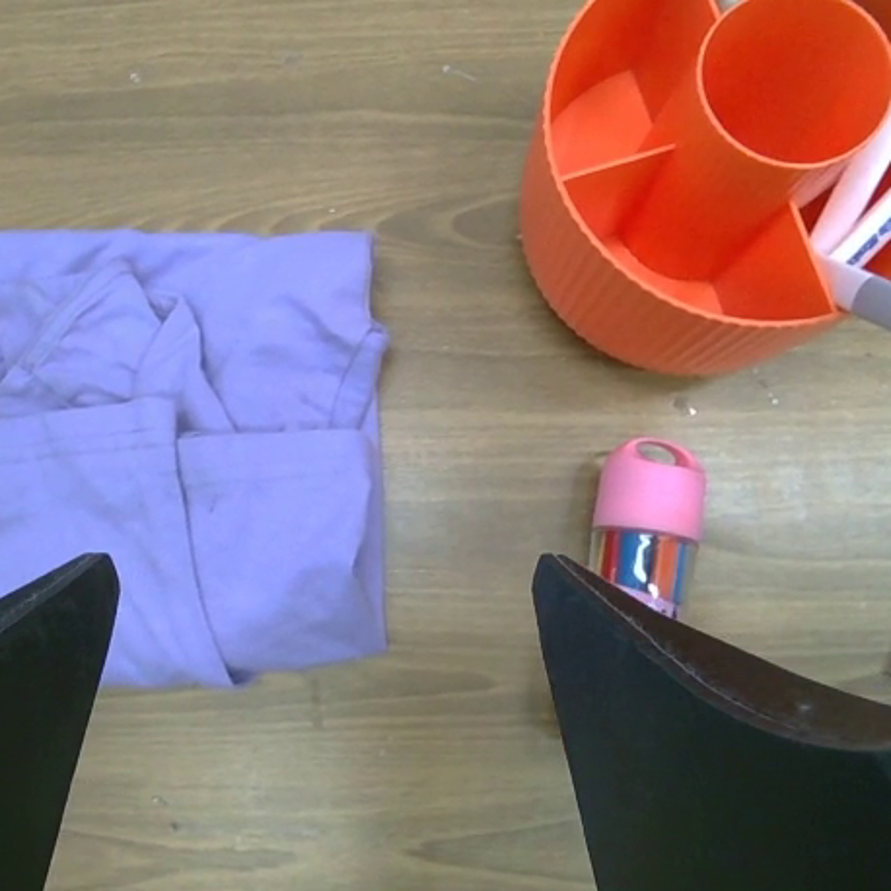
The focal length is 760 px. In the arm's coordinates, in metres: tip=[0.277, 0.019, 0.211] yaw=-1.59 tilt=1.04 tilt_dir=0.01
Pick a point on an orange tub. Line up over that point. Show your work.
Orange tub: at (685, 121)
Spot straight below the gripper: (358, 589)
Gap right in the picture ≈ 0.112 m
Gap up in the picture ≈ 0.152 m
Picture right, in the arm's axes = (cos(yaw), sin(yaw)) = (cos(-1.59), sin(-1.59)) = (-0.019, -1.000)
Picture up, in the arm's axes = (-sin(yaw), cos(yaw)) = (1.000, -0.019)
Move = gap right × picture right + gap up × picture up = 0.112 × (-0.019, -1.000) + 0.152 × (1.000, -0.019) = (0.150, -0.115) m
Target = tip + move = (0.277, 0.019) + (0.150, -0.115) = (0.427, -0.096) m
Length of the move = √(0.150² + (-0.115)²) = 0.189 m
Lined up already (within 0.02 m)? 0.189 ≥ 0.02, so no
